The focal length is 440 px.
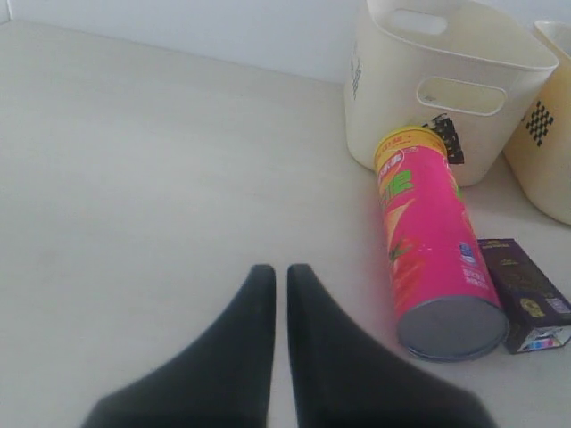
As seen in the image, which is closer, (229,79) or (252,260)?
(252,260)

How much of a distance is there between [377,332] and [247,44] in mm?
469

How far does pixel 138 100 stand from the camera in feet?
1.717

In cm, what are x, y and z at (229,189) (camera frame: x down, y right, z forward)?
(-0.4, -5.1, 41.6)

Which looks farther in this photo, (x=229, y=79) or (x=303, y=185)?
(x=229, y=79)

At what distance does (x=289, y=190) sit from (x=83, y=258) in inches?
7.56

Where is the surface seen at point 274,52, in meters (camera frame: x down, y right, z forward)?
(-0.207, -0.014, 0.643)

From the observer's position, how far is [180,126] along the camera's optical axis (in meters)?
0.493

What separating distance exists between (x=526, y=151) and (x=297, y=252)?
29.6 centimetres

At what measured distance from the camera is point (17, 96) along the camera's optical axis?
485mm

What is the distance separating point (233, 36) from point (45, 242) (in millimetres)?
416

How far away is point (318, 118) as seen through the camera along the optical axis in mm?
562

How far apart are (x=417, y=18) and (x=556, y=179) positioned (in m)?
0.284

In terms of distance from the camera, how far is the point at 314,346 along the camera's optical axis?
7.3 cm

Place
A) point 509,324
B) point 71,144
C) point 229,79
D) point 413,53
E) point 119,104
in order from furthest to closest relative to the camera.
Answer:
point 229,79 → point 119,104 → point 71,144 → point 413,53 → point 509,324

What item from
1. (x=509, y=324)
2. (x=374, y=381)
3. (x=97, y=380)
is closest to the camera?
(x=374, y=381)

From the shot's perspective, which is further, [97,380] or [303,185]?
[303,185]

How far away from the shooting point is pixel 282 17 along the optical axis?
611 mm

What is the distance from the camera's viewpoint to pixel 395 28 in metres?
0.602

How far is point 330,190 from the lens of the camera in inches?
17.36

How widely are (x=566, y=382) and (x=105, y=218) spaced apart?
36.4 centimetres

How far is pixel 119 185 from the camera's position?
15.59 inches

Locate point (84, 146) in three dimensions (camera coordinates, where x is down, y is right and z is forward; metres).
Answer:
(-0.046, -0.195, 0.433)
